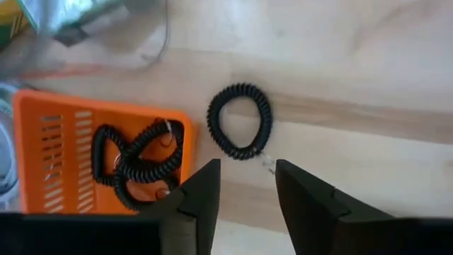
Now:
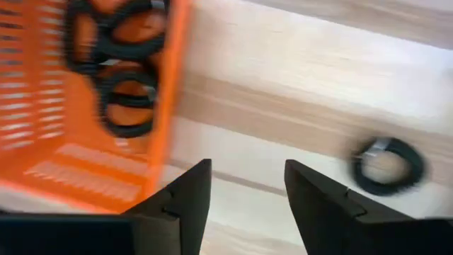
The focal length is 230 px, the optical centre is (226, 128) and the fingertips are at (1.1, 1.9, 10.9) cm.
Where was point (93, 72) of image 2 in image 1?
[120, 182]
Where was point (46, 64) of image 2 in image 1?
[82, 178]
